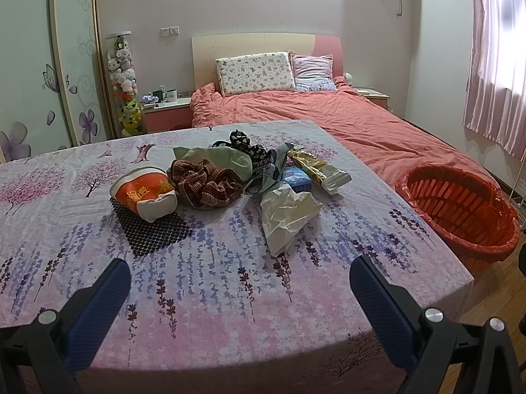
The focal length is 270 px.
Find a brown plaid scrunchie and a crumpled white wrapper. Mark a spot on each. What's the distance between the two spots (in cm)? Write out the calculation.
Brown plaid scrunchie: at (209, 188), depth ≈ 34.3 cm
Crumpled white wrapper: at (288, 216), depth ≈ 30.1 cm
Offset in the image plane ≈ 10.1 cm
Depth offset = 34.3 - 30.1 = 4.2 cm
Total distance = √(offset in the image plane² + depth offset²) = √(10.1² + 4.2²) = 10.9 cm
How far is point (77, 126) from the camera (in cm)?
158.6
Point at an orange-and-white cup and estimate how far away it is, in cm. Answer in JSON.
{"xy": [146, 197], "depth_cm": 34.2}
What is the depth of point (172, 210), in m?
0.35
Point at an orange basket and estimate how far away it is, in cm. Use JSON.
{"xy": [458, 209], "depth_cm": 45.9}
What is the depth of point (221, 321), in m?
0.22
